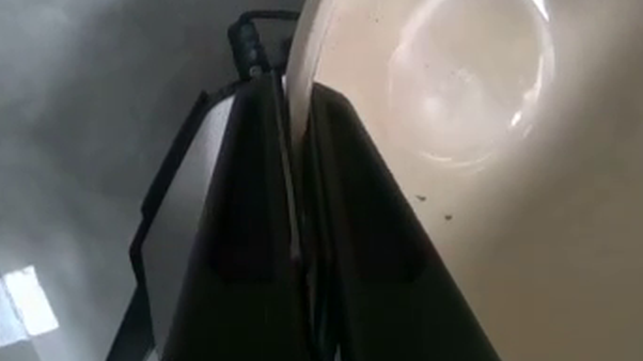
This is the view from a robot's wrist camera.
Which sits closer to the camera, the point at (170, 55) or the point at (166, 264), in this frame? Looking at the point at (170, 55) and the point at (166, 264), the camera sits closer to the point at (166, 264).
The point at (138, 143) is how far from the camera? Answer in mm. From the viewpoint of this photo, the point at (138, 143) is 679 mm away.
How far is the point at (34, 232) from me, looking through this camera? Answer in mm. The camera sees the point at (34, 232) at a depth of 695 mm.
